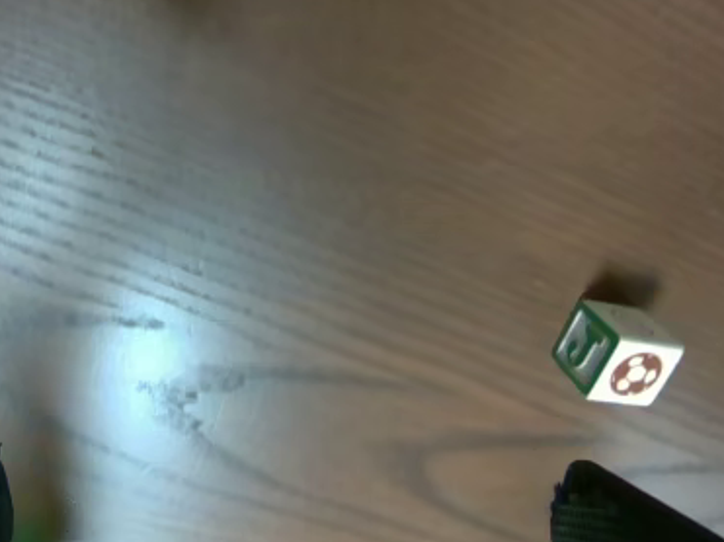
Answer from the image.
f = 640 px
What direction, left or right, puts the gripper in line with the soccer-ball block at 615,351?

right

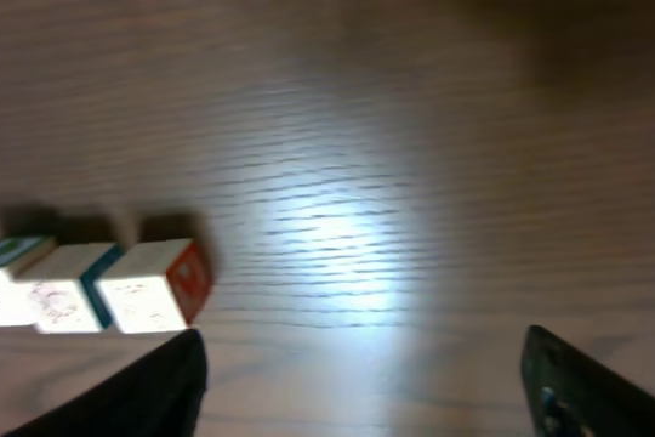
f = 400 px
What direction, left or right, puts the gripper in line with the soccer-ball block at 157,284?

left

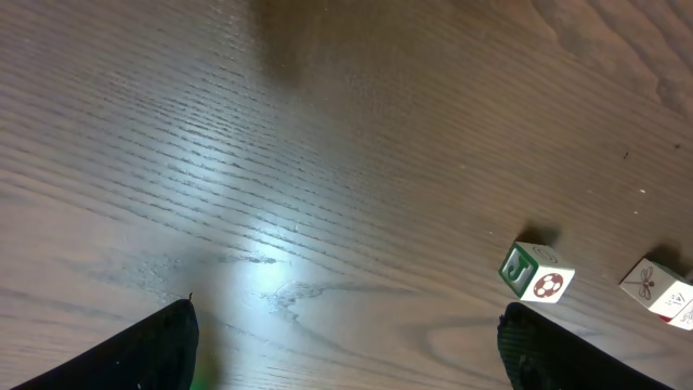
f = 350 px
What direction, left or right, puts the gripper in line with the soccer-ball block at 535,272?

right

